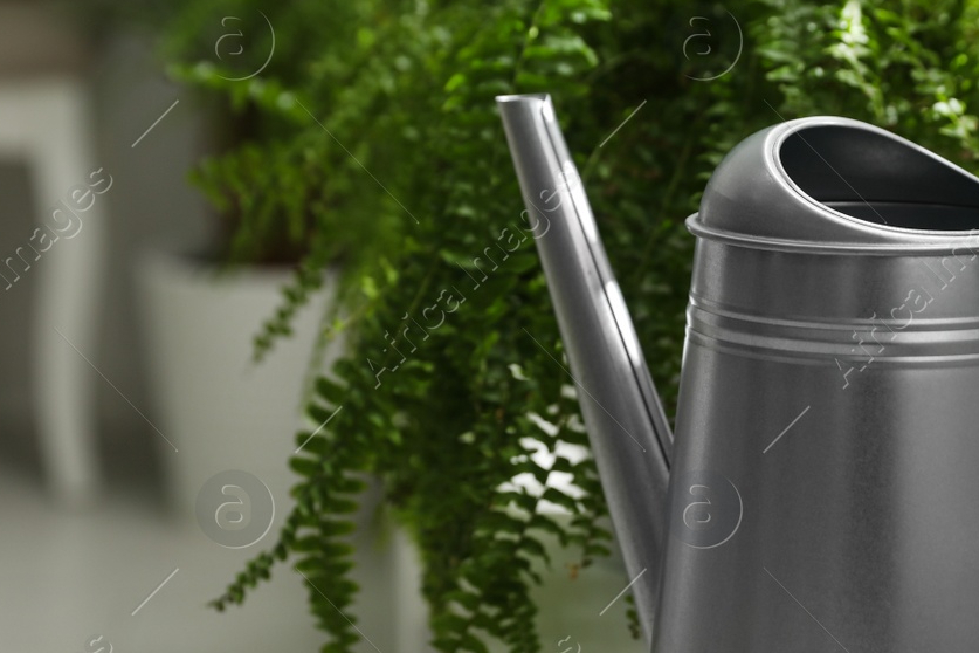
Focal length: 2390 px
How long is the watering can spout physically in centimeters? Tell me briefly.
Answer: It's about 18.9 cm long.
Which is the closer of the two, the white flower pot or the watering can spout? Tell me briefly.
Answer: Going with the watering can spout.
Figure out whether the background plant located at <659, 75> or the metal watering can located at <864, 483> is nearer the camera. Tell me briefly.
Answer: Looks like the metal watering can.
